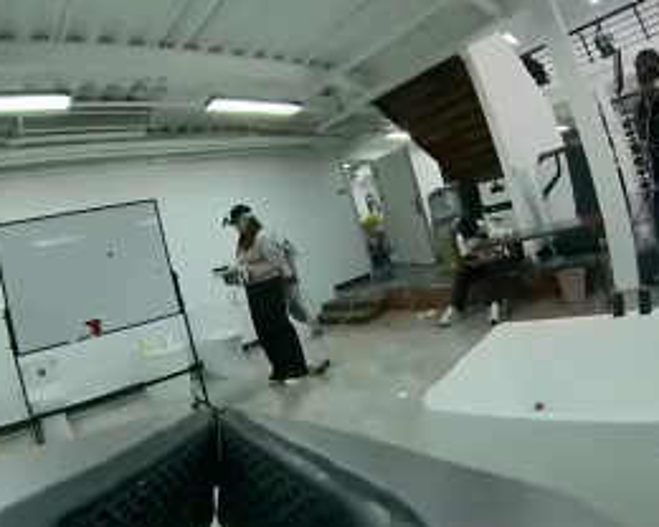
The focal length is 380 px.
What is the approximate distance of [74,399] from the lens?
3212 mm

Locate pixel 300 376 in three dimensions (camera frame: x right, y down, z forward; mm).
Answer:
(-231, 991, 3376)

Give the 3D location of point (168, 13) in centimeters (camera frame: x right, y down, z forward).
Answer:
(-109.7, -185.0, 230.1)

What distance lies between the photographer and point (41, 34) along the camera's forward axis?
6.217 feet

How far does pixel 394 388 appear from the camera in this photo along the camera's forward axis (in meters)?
2.842

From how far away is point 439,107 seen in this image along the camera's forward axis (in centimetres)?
537.9

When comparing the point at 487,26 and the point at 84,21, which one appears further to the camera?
the point at 487,26

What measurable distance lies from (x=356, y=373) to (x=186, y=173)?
10.199ft

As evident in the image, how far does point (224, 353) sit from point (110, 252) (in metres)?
1.683

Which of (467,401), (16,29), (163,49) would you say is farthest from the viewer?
(163,49)

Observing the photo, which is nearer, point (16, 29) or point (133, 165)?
point (16, 29)

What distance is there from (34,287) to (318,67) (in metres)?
3.660

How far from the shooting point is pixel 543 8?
3.297 m

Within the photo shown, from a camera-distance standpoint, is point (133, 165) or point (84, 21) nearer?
point (84, 21)

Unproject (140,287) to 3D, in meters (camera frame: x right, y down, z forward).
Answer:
(-1.386, 0.205, 2.632)

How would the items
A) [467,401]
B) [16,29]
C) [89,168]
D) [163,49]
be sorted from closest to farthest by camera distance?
[467,401], [16,29], [163,49], [89,168]

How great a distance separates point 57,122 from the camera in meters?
2.691

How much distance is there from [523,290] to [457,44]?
2688mm

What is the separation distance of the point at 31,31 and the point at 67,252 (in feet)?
5.359

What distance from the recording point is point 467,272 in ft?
13.762

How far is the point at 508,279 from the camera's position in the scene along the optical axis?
163.68 inches

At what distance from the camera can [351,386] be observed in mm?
3055

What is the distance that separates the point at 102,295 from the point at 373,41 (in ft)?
12.135
